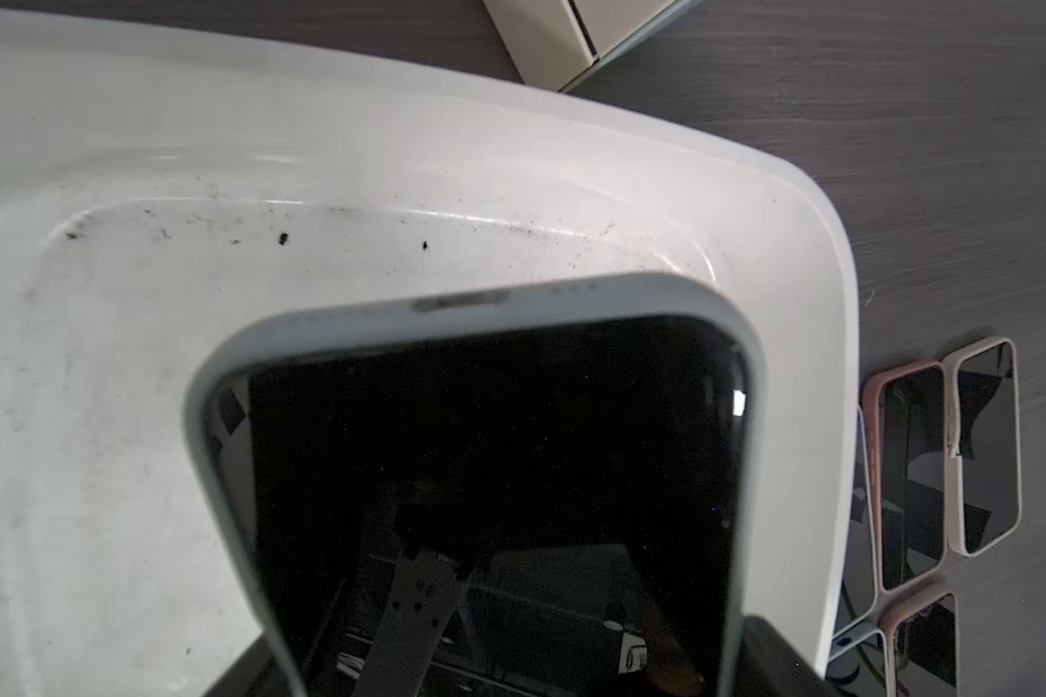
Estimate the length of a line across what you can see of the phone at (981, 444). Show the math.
True size ≈ 16.0 cm
Edges: (980, 342), (984, 549)
Size in pixels = √((984 - 980)² + (549 - 342)²) = 207 px
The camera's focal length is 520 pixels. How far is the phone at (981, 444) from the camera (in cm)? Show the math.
Depth = focal length · true size / size in pixels = 520 · 16.0 / 207 = 40.2 cm
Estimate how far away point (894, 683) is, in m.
0.39
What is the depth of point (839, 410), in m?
0.25
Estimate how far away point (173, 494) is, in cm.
20.7
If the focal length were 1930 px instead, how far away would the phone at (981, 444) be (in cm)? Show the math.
Depth = focal length · true size / size in pixels = 1930 · 16.0 / 207 = 149.2 cm
